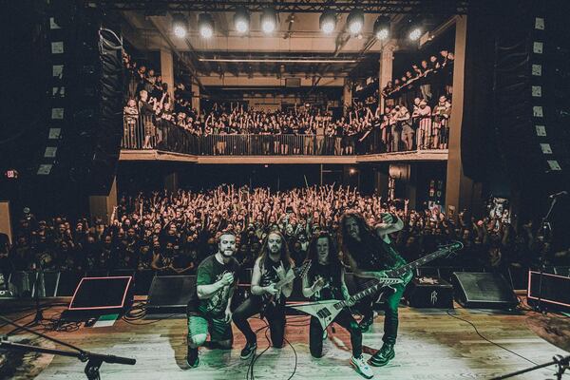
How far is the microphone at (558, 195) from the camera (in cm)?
396.9
